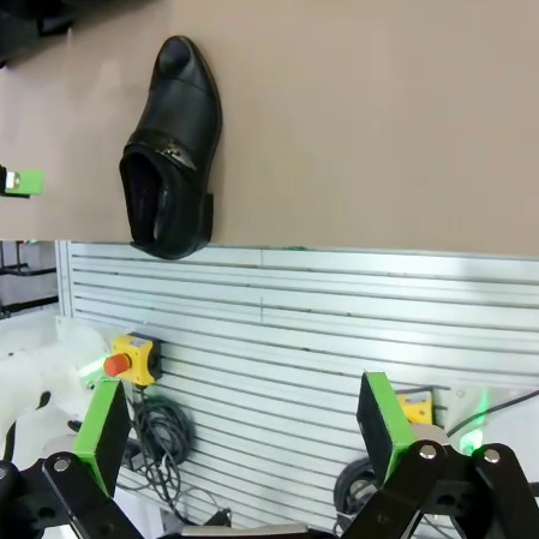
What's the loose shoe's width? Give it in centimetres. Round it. Approximately 10 cm
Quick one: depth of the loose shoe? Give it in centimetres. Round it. Approximately 46 cm
